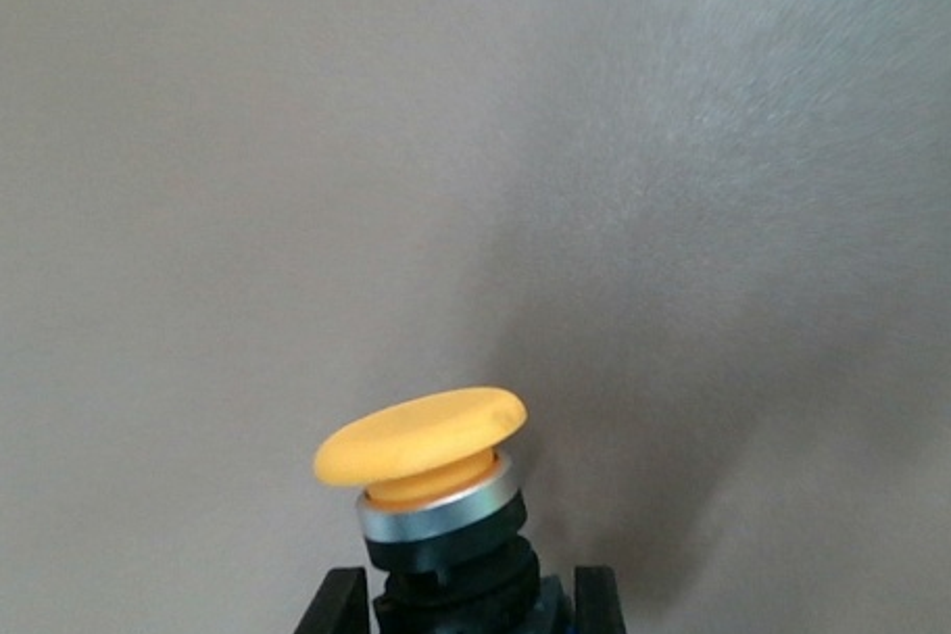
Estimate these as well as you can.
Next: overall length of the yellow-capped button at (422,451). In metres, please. 0.036
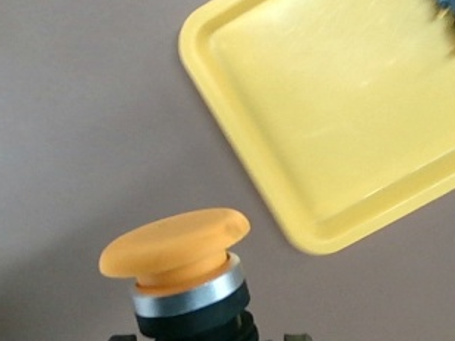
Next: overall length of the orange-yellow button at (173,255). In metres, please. 0.036
